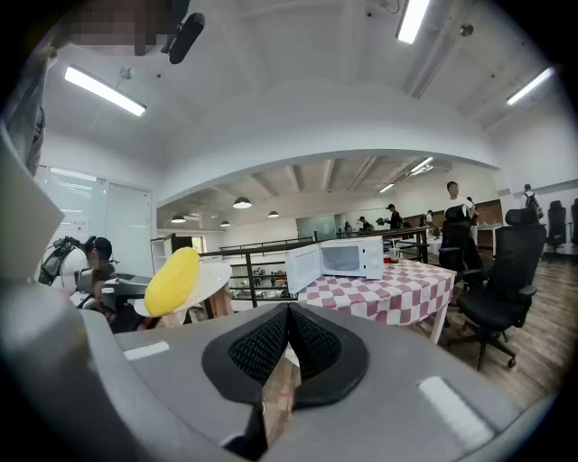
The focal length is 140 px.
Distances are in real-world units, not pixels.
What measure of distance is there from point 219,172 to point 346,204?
4.953 meters

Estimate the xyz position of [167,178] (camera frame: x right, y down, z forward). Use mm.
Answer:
(-2386, -1090, 2023)

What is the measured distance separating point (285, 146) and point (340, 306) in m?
1.932

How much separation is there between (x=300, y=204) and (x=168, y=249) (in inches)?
201.31

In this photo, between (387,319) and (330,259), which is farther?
(330,259)

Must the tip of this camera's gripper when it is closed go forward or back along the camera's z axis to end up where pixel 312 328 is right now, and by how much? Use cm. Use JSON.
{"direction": "back", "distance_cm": 2.9}

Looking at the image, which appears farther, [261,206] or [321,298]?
[261,206]

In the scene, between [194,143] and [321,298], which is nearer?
[321,298]

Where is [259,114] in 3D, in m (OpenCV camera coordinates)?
(-0.475, -1.885, 1.711)

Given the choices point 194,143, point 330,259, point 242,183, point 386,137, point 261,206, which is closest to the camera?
point 330,259

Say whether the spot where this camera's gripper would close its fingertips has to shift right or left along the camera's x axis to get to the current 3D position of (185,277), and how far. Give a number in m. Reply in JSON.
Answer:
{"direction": "left", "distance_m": 0.132}

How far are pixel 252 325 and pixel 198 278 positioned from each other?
0.519 feet

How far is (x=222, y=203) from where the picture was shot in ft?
16.330

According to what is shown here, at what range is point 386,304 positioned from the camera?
54.3 centimetres

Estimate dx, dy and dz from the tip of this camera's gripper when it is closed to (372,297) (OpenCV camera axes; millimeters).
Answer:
(399, 248, 450)

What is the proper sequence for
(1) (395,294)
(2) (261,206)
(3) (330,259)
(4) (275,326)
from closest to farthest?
1. (4) (275,326)
2. (1) (395,294)
3. (3) (330,259)
4. (2) (261,206)

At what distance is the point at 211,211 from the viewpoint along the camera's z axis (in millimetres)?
5005

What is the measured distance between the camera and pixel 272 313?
0.089m

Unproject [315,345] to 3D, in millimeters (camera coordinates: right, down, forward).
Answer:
(17, 72, 73)

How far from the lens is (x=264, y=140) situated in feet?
5.689

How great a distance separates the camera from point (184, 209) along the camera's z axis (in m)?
4.527

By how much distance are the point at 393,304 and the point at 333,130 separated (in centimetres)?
211.3

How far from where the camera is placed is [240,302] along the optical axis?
5.845ft

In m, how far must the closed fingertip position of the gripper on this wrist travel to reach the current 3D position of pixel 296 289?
0.682

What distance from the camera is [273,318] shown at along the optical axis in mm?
85

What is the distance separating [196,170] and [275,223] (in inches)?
144.04

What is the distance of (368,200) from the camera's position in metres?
5.190
